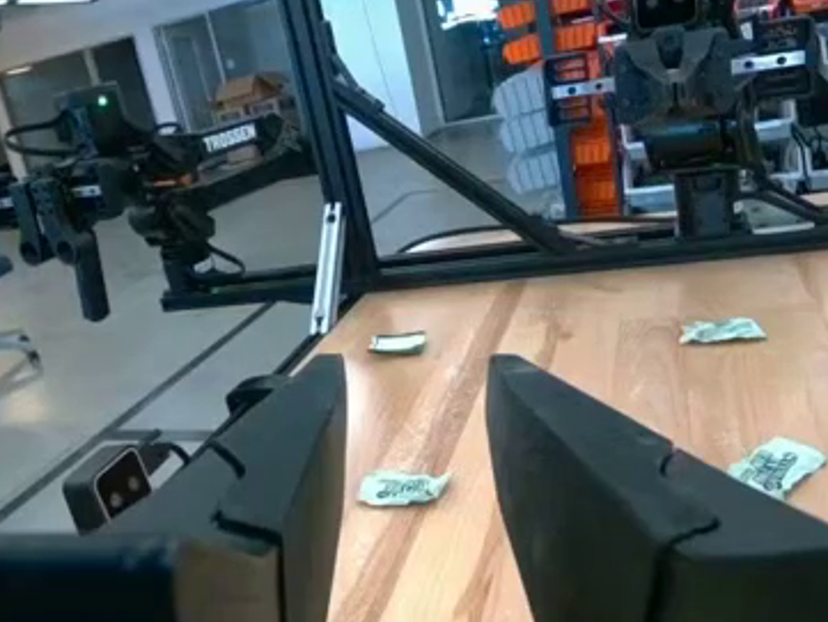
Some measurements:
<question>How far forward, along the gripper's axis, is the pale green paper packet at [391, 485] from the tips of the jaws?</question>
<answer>The forward distance from the fingertips along the gripper's axis to the pale green paper packet at [391, 485] is 278 mm.</answer>
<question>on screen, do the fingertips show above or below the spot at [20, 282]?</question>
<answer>The fingertips appear below the spot at [20, 282] in the image.</answer>
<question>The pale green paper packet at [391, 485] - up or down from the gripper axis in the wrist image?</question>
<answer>Judging by the wrist camera, the tool tip reaches alignment with the pale green paper packet at [391, 485] by moving down.</answer>
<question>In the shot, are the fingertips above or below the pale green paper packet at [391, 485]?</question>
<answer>In the shot, the fingertips are above the pale green paper packet at [391, 485].</answer>
